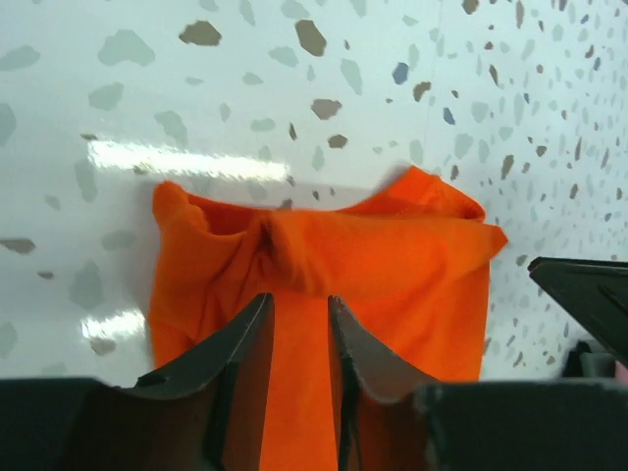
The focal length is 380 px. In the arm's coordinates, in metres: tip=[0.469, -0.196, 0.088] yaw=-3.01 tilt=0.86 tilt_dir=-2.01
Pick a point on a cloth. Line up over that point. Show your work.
Cloth: at (406, 254)
Going straight down, the gripper lands at: (260, 281)
Offset right in the picture ≈ 0.085 m
Offset up in the picture ≈ 0.006 m
Picture right, in the arm's axes = (cos(yaw), sin(yaw)) = (cos(-3.01), sin(-3.01)) = (-0.991, -0.131)
Picture up, in the arm's axes = (-sin(yaw), cos(yaw)) = (0.131, -0.991)
Move = offset right · picture right + offset up · picture up = 0.085 · (-0.991, -0.131) + 0.006 · (0.131, -0.991) = (-0.083, -0.017) m
Target = tip + move = (0.469, -0.196) + (-0.083, -0.017) = (0.386, -0.213) m
Length of the move = √((-0.083)² + (-0.017)²) = 0.085 m
Lined up already (within 0.02 m)? 0.085 ≥ 0.02, so no
